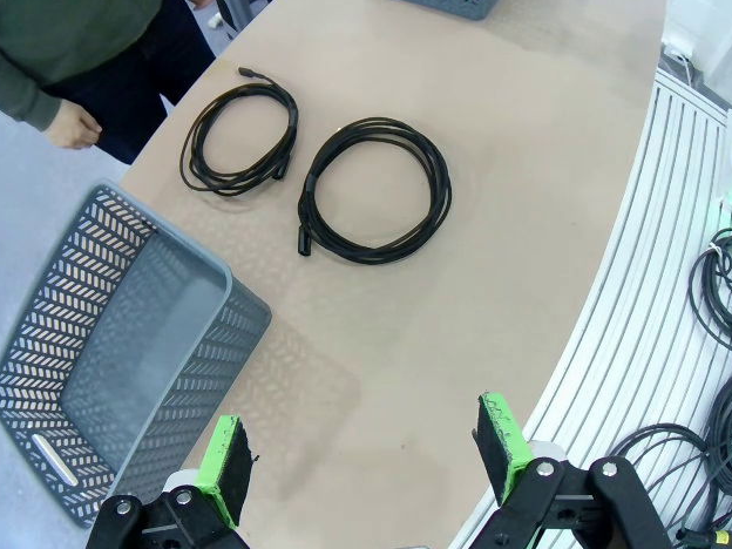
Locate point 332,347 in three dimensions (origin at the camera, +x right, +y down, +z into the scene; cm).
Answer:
(-3.4, 7.5, 42.6)

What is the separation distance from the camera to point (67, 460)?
35.6 centimetres

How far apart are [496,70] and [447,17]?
12.5cm

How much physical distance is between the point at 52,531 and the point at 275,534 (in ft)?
5.177

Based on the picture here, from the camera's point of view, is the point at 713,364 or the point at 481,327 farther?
the point at 713,364

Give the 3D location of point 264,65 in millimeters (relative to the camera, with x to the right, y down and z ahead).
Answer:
(-143, -298, 540)

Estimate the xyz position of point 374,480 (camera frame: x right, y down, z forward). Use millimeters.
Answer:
(8, 203, 385)

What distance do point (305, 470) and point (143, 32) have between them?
803mm

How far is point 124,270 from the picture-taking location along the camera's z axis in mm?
473

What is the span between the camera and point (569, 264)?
0.422 meters

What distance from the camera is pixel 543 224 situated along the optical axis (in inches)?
17.18

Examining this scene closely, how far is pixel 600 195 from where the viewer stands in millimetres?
439

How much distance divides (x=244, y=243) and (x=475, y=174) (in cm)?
27.4

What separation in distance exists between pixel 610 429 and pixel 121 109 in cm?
102.9

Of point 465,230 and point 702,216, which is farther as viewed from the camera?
point 702,216

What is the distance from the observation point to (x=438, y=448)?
1.271ft

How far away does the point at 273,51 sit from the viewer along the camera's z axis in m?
0.546

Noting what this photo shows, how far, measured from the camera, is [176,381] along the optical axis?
0.311 metres

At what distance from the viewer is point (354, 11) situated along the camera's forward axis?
0.553 metres

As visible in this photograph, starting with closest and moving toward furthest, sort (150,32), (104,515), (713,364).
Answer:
1. (104,515)
2. (713,364)
3. (150,32)

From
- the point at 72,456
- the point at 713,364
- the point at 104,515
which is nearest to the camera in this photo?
the point at 104,515

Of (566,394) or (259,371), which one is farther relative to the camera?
(566,394)

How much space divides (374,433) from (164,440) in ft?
0.669
